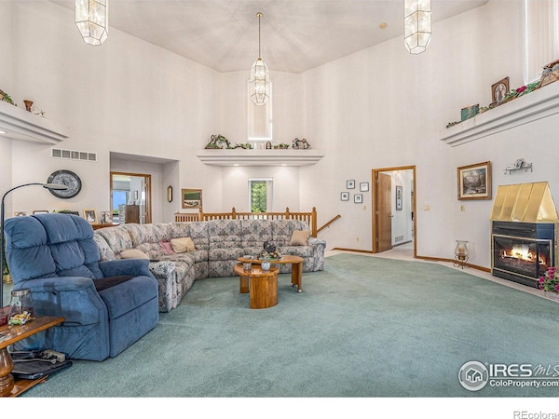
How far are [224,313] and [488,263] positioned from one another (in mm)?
5249

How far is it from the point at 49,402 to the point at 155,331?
117 cm

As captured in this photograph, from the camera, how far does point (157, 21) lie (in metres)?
6.72

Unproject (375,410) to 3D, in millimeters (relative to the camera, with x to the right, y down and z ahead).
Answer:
(583, 1217, 1749)

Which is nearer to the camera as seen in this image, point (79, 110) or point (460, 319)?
point (460, 319)

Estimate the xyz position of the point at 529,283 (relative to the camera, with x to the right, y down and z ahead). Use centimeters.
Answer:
(385, 114, 449)

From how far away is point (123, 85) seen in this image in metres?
7.05

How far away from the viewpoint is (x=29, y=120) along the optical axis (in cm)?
486

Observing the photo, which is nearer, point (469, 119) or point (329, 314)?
point (329, 314)

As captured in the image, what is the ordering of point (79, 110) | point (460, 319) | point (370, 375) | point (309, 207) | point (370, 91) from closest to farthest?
point (370, 375) < point (460, 319) < point (79, 110) < point (370, 91) < point (309, 207)

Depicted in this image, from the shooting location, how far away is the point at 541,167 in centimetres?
451

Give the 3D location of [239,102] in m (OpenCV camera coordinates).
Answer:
(-1.32, -3.53, 9.45)

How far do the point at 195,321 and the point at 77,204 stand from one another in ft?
16.0

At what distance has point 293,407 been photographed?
1.78 meters

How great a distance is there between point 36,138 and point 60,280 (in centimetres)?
459

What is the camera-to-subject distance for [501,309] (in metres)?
3.56

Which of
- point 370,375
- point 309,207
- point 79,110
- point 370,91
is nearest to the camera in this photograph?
point 370,375

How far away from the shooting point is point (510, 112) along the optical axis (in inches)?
188

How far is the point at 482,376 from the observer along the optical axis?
7.08ft

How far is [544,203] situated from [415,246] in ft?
10.2

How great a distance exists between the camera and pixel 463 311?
350 centimetres

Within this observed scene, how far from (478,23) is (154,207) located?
9.39m

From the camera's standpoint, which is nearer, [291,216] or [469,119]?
[469,119]
